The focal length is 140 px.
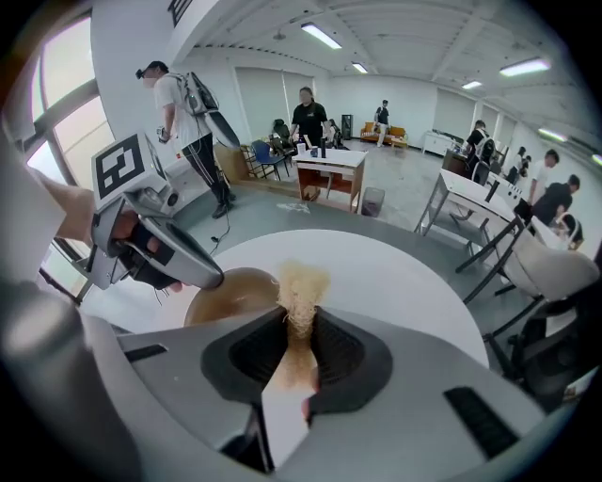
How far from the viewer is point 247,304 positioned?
15.0 cm

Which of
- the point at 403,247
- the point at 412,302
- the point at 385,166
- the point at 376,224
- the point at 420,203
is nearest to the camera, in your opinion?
the point at 412,302

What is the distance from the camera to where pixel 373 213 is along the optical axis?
5.476ft

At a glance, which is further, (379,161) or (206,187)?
(379,161)

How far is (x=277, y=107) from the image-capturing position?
119.76 inches

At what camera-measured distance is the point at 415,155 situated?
350.1 centimetres

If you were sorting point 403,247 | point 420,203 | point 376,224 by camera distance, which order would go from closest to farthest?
point 403,247 < point 376,224 < point 420,203

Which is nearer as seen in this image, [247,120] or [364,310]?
[364,310]

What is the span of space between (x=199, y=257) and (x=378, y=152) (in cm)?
489.2

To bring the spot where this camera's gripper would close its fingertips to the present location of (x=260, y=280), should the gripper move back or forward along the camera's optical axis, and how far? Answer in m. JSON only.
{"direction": "forward", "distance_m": 0.046}

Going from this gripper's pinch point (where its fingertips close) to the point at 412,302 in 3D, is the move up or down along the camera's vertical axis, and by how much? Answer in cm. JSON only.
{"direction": "down", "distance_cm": 3.5}

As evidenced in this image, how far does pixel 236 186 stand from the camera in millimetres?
2154

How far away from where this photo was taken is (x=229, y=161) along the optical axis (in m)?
2.447

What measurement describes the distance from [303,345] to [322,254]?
15.0 centimetres

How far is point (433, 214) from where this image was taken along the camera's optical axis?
907 millimetres

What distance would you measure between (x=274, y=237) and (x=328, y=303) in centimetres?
15.6

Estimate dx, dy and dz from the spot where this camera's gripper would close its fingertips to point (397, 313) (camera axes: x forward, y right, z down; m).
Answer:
(0.038, 0.126, 0.044)

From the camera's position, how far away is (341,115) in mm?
4589

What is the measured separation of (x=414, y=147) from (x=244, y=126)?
5932 mm

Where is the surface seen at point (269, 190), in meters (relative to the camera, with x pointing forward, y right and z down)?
(2.079, -0.497, -0.697)

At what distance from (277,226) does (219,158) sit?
6.880 ft

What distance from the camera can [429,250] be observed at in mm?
913

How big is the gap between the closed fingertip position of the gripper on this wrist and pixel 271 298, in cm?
5.1

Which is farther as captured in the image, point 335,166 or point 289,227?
point 289,227

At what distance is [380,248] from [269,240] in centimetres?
19.9

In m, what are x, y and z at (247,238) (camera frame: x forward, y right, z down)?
(1.275, -0.506, 0.023)

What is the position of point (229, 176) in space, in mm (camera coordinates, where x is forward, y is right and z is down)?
(2552, -1451, -1204)
